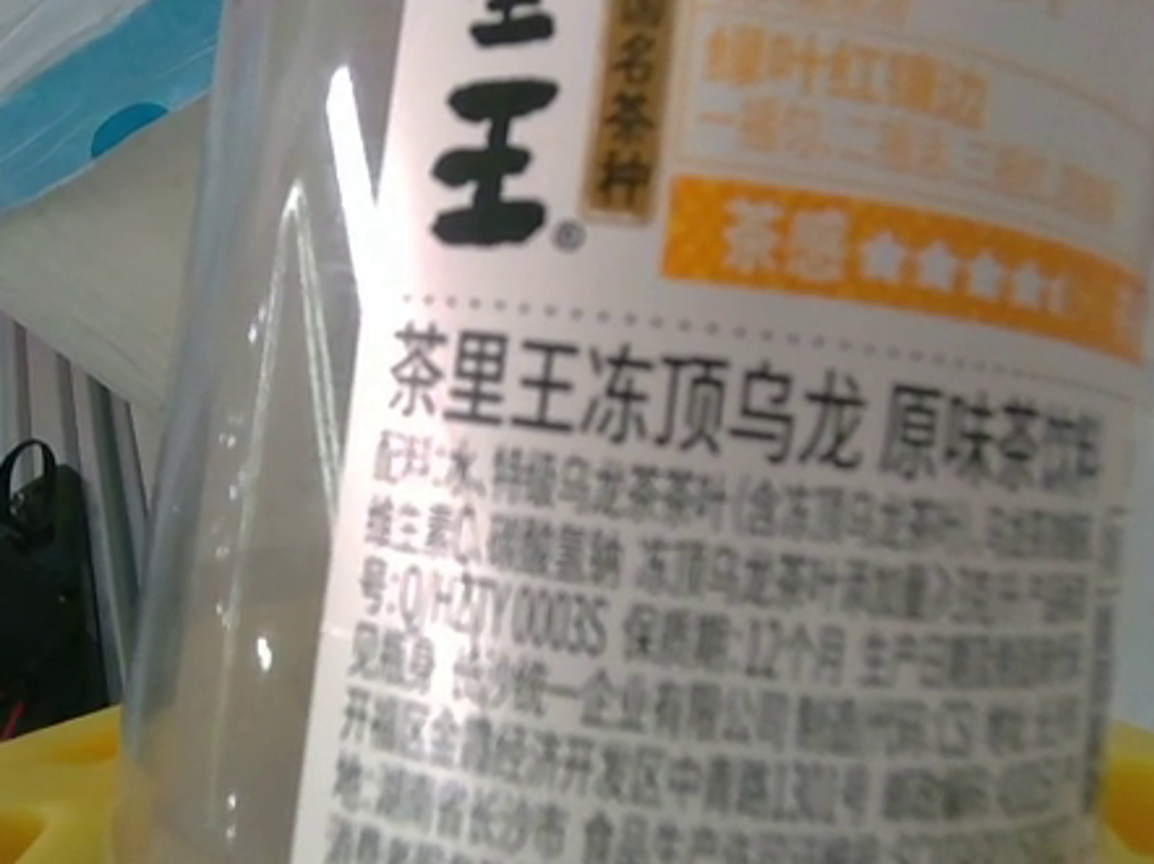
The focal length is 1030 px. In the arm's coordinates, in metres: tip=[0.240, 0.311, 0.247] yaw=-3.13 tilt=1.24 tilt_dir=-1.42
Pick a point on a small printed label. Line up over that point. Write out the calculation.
Small printed label: pixel (716, 630)
Going straight down, the gripper lands at: (521, 732)
Gap right in the image ≈ 0.027 m
Gap up in the image ≈ -0.014 m, ignoring height (the point only appears above the landing spot because of the viewpoint)
Image right, in the arm's axes = (cos(yaw), sin(yaw)) = (cos(-3.13), sin(-3.13)) = (-1.000, -0.012)
Image up, in the arm's axes = (-sin(yaw), cos(yaw)) = (0.012, -1.000)
Move = gap right · image right + gap up · image up = 0.027 · (-1.000, -0.012) + (-0.014) · (0.012, -1.000) = (-0.027, 0.014) m
New position = tip + move = (0.240, 0.311) + (-0.027, 0.014) = (0.213, 0.325) m
Length of the move = √((-0.027)² + 0.014²) = 0.030 m
Lined up before moving (within 0.02 m)? 0.030 ≥ 0.02, so no
